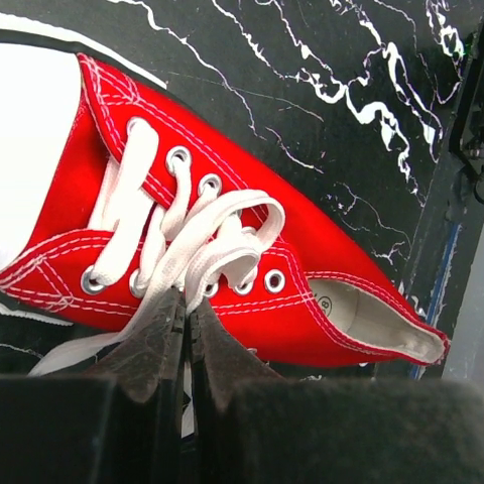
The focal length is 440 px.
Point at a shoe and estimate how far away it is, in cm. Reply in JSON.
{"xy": [14, 160], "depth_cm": 10.9}
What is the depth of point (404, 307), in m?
0.203
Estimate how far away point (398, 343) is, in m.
0.210
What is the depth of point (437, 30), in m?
0.322
